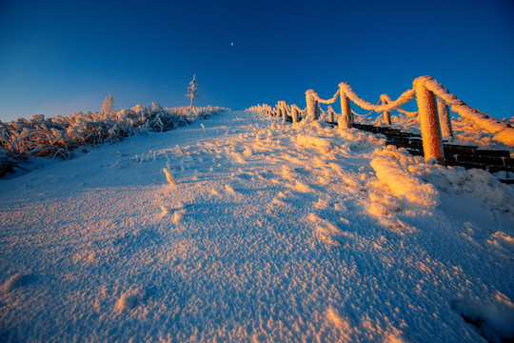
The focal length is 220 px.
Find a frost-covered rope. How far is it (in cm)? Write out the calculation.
Pixel: (470, 111)
Edges: (418, 77), (513, 140)
Apparent size = √((513 - 418)² + (140 - 77)²) = 114 px
Actual size ≈ 91.2 cm
Depth = focal length × actual size / apparent size = 220 × 91.2 / 114 = 176.0 cm
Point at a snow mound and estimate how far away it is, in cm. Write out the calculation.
Pixel: (404, 181)
Edges: (376, 156), (434, 207)
Apparent size = √((434 - 376)² + (207 - 156)²) = 77 px
Actual size ≈ 61.2 cm
Depth = focal length × actual size / apparent size = 220 × 61.2 / 77 = 174.9 cm
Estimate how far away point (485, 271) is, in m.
1.233
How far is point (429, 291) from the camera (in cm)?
114.7
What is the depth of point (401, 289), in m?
1.151
